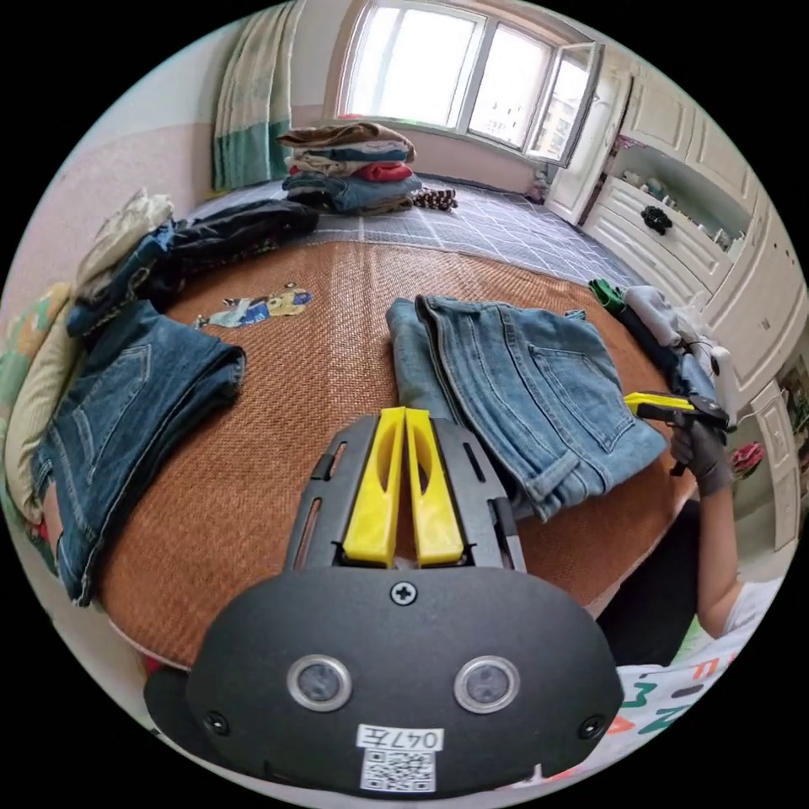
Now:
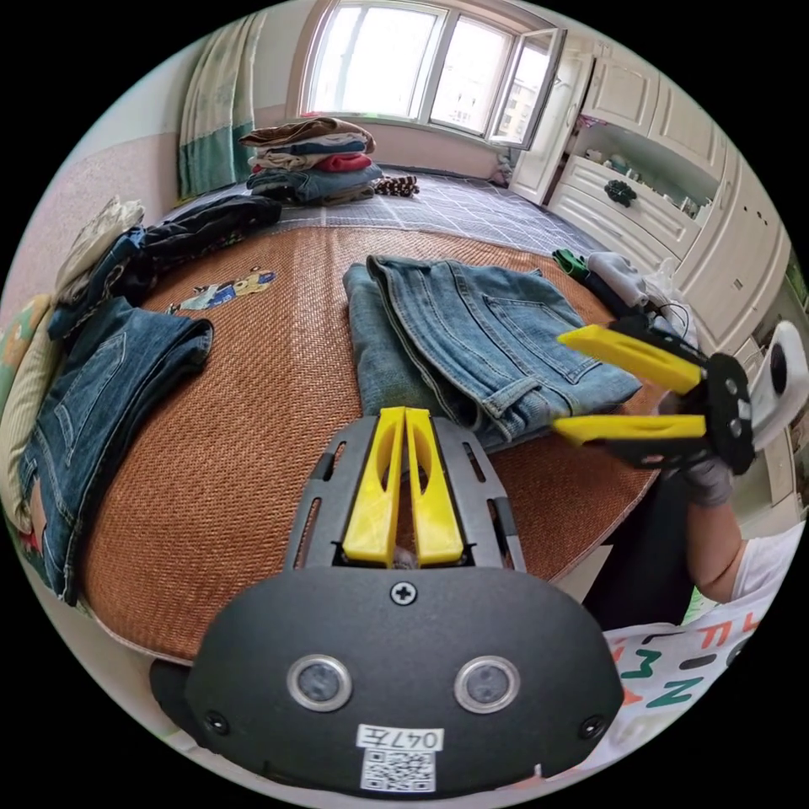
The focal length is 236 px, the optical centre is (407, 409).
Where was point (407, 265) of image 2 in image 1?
[457, 311]
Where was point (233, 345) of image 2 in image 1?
[267, 376]
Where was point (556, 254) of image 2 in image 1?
[593, 284]
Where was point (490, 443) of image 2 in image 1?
[522, 514]
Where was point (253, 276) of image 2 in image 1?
[287, 294]
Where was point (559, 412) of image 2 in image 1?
[594, 491]
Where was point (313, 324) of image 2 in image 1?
[351, 362]
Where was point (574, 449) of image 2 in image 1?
[597, 511]
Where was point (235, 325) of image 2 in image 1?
[269, 353]
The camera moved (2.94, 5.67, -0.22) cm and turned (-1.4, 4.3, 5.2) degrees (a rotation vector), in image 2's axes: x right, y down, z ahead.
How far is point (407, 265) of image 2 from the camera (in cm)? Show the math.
Match in image 1: (457, 311)
Lens distortion: too large to triangulate
Depth ≈ 28.9 cm
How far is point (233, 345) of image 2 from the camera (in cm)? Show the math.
Match in image 1: (267, 376)
Lens distortion: too large to triangulate
Depth ≈ 26.8 cm
